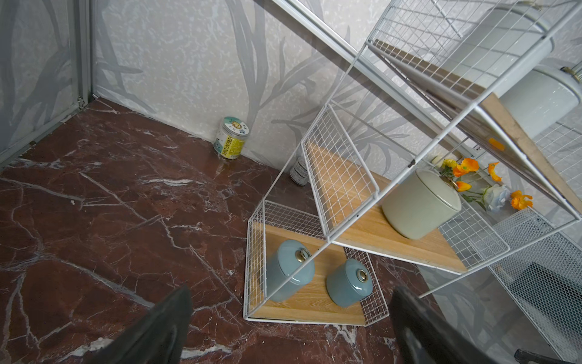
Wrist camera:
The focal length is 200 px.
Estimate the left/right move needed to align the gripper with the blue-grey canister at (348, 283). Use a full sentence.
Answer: The lateral move that lines the hand up with the blue-grey canister at (348, 283) is 12.3 cm to the right.
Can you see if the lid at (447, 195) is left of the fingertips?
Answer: no
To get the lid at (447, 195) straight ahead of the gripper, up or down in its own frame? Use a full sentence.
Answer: To aim directly at the lid at (447, 195), the end effector must shift, in its own frame, down.
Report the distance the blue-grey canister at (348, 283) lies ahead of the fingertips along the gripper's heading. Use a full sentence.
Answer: Looking down the gripper's axis, the fingertips are behind the blue-grey canister at (348, 283) by 22.6 cm.
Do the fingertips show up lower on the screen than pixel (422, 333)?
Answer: No.
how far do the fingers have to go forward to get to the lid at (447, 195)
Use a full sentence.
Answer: Only counting the approach direction, the lid at (447, 195) is forward of the fingertip plane by 17.1 cm.
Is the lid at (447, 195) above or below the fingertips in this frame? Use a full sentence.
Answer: The lid at (447, 195) appears above the fingertips in the frame.
